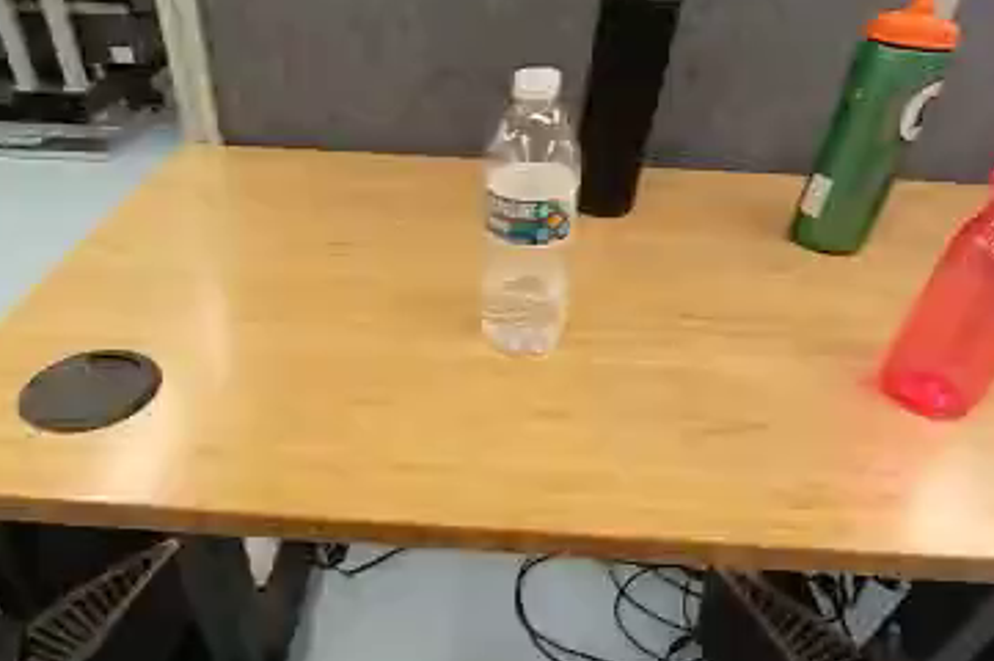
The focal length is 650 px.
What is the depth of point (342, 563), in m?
1.19
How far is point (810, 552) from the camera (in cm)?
38.0
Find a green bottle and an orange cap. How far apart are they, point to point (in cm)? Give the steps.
Green bottle: at (890, 89), depth ≈ 55.9 cm
Orange cap: at (915, 23), depth ≈ 53.3 cm
Offset in the image plane ≈ 4.3 cm
Depth offset = 55.9 - 53.3 = 2.6 cm
Straight-line distance = sqrt(offset in the image plane^2 + depth offset^2) = sqrt(4.3^2 + 2.6^2) = 5.0 cm
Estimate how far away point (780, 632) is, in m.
0.14
